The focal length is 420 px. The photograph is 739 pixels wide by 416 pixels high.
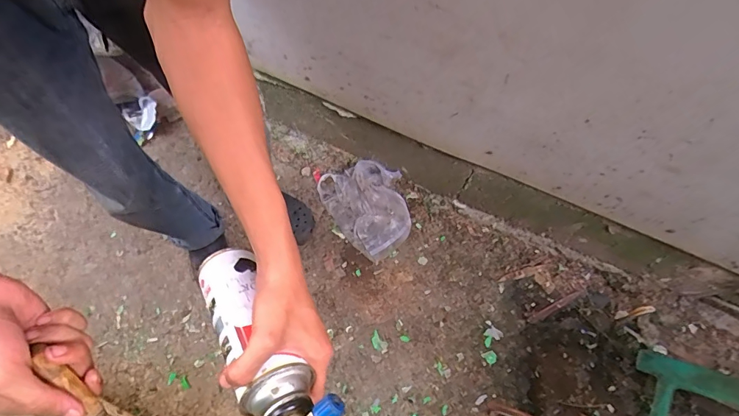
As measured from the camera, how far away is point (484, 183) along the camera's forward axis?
0.958 meters

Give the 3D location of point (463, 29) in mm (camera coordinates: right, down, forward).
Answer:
(135, -256, 598)

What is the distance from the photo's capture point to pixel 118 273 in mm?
1056

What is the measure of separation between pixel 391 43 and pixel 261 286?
0.481m

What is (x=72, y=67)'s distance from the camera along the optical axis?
0.538 m

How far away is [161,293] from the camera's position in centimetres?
104.7

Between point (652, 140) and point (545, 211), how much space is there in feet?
1.163

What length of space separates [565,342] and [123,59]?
1378 mm

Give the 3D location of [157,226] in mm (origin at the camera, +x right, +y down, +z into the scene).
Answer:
(-399, 35, 787)

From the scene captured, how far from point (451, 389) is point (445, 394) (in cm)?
1.8

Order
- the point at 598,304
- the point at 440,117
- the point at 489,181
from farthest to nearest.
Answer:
the point at 598,304
the point at 489,181
the point at 440,117

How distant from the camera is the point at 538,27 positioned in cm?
51.5

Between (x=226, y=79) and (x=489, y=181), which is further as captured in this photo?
(x=489, y=181)

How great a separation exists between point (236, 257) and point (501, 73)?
1.537 feet

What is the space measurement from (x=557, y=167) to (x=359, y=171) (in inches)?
19.42

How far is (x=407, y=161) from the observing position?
1040 mm

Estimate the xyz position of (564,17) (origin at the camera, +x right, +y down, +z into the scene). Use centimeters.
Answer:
(21.9, -21.4, 47.0)

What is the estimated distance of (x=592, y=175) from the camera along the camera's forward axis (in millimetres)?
756

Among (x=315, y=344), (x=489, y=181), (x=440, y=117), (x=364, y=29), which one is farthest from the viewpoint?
(x=489, y=181)

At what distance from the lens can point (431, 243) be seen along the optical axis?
1.087m

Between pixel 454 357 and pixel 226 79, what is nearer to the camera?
pixel 226 79

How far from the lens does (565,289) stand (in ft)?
3.423

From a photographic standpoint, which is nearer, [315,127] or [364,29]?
[364,29]
